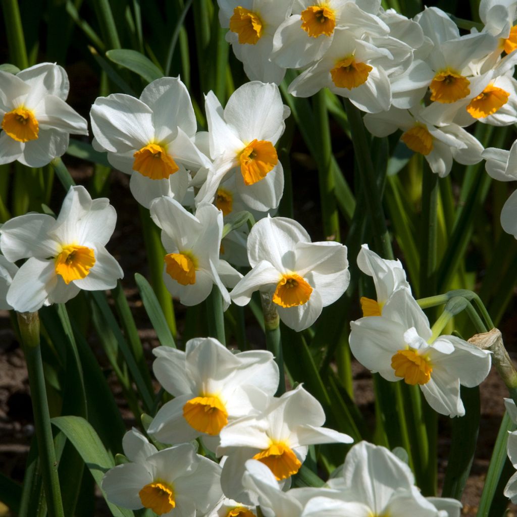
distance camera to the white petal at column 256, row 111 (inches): 14.5
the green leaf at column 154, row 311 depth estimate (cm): 42.7
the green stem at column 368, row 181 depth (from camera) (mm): 405
